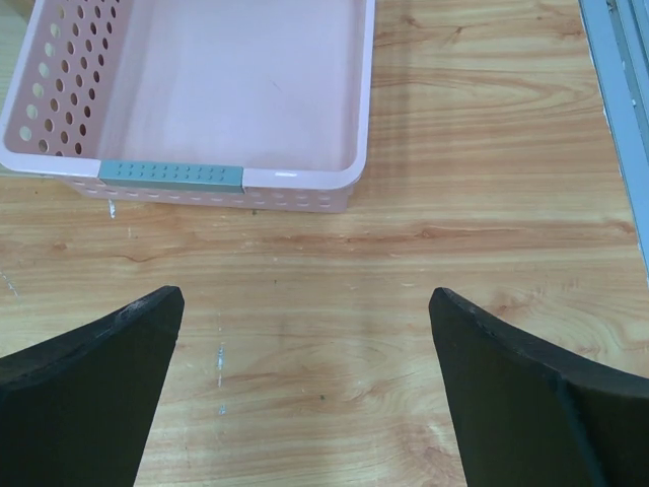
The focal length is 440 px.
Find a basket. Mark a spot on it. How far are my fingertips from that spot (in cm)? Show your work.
Where the fingertips would meet: pixel (305, 298), depth ≈ 14.9 cm
Basket: pixel (359, 122), depth ≈ 23.8 cm
Forward = object depth - fingertip depth = 23.8 - 14.9 = 8.9 cm
Right of the fingertips ≈ 2.6 cm
Down from the fingertips ≈ -8.4 cm
Distance = √(forward² + right² + down²) = √(8.9² + 2.6² + (-8.4)²) = 12.5 cm
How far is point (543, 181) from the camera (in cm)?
31.5
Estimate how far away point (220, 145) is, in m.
0.327
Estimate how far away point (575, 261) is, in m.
0.298
